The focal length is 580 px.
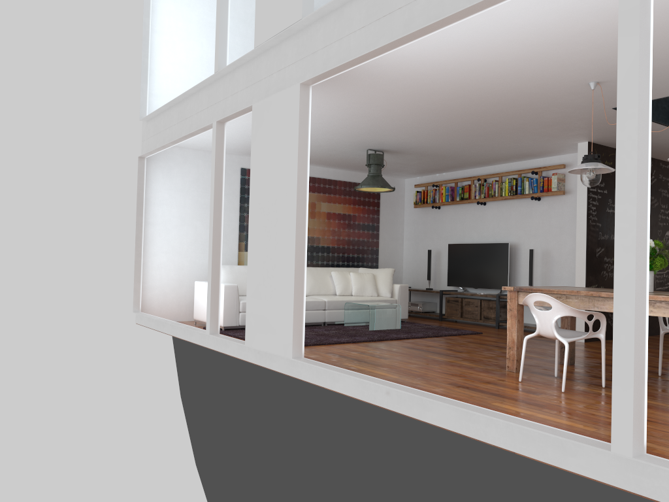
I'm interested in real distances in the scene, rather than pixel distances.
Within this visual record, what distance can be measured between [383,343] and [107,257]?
4.98m

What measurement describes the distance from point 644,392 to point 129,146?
28.7 feet

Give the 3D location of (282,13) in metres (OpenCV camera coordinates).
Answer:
(-0.42, -1.91, 4.67)

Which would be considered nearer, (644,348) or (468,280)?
(644,348)

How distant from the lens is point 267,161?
15.7 feet

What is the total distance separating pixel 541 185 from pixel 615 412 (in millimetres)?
6372

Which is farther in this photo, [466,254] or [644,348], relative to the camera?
[466,254]

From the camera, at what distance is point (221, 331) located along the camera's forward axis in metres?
7.09

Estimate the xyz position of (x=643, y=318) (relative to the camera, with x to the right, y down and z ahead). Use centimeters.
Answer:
(123, 27, 231)

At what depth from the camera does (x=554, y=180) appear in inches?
315

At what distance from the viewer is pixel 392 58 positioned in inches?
178

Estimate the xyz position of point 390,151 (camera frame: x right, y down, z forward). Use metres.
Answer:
(0.79, -1.41, 8.22)

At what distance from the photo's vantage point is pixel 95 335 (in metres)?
8.69

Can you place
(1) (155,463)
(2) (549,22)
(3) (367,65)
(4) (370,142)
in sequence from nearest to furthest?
(2) (549,22) → (3) (367,65) → (4) (370,142) → (1) (155,463)

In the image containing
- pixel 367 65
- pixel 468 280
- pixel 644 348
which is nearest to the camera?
pixel 644 348

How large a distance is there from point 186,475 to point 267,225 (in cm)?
515

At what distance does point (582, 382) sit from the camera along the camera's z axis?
4637 millimetres

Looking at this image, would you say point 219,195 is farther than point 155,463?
No

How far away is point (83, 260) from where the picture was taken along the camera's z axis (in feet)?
29.1

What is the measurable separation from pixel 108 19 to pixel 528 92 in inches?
252

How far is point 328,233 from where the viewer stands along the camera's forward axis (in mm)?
9807

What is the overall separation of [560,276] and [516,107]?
3.21 metres

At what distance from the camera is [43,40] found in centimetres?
807
